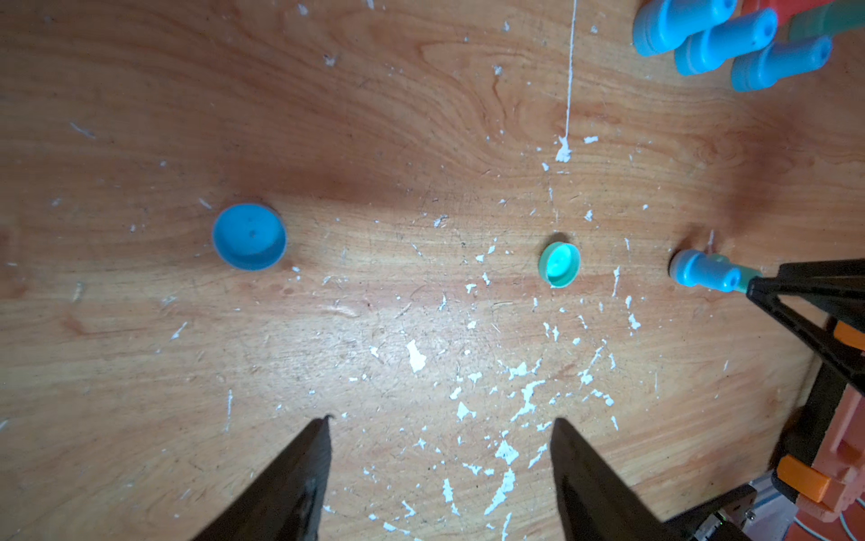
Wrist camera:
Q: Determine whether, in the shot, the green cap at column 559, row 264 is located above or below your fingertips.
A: above
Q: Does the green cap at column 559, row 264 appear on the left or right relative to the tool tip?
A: right
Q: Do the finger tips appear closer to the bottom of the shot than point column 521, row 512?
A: no
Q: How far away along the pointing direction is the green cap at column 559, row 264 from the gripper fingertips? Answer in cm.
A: 11.0
